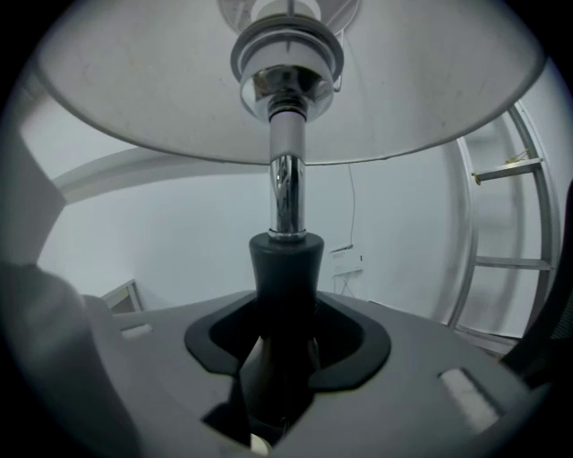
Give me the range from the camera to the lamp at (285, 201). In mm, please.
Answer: 77mm, roughly.
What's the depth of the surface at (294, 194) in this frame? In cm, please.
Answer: The surface at (294, 194) sits about 7.7cm away.
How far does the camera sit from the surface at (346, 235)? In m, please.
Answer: Roughly 0.995m from the viewpoint.
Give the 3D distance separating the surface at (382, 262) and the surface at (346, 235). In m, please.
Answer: My estimate is 0.343m.
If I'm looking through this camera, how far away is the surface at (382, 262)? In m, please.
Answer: Close to 0.873m.
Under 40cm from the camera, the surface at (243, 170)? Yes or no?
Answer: no
